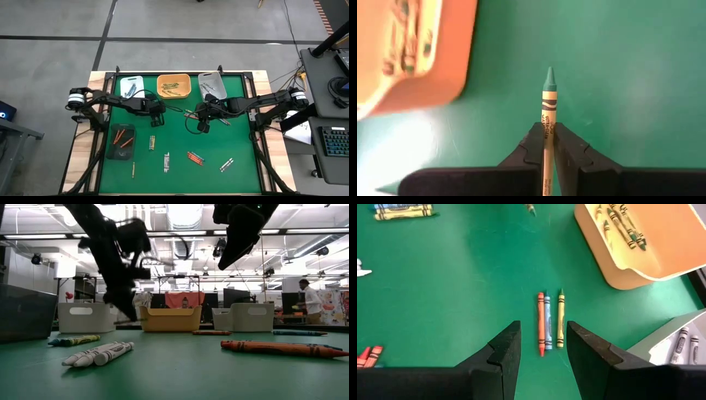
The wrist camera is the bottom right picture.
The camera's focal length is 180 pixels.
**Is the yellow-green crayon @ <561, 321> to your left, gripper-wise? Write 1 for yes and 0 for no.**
0

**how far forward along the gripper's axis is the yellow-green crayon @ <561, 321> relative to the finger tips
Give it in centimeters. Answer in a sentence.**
The forward distance from the fingertips along the gripper's pointing direction to the yellow-green crayon @ <561, 321> is 13.8 cm.

